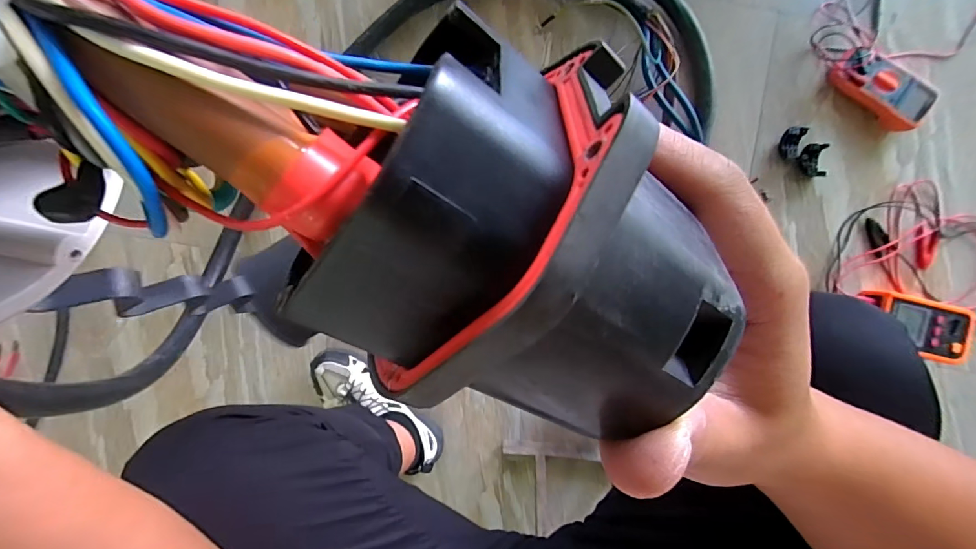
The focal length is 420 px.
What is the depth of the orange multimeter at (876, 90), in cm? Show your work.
Edges: (832, 62), (918, 125)
Real size ≈ 19.2 cm
Size in the image = √((918 - 832)² + (125 - 62)²) = 107 px
Distance from the camera = focal length · real size / size in the image = 420 · 19.2 / 107 = 75.4 cm
